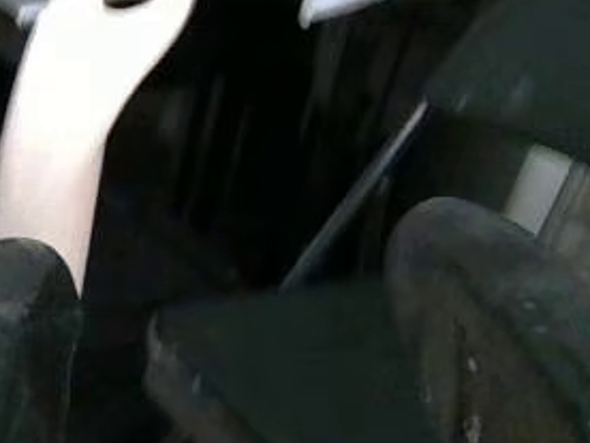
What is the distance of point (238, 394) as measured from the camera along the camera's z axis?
2.219 feet

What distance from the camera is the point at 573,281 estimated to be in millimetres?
81

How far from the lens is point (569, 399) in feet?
0.227

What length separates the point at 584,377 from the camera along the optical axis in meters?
0.069

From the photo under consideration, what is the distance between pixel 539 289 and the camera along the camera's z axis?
0.259ft

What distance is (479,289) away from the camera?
8.3 cm
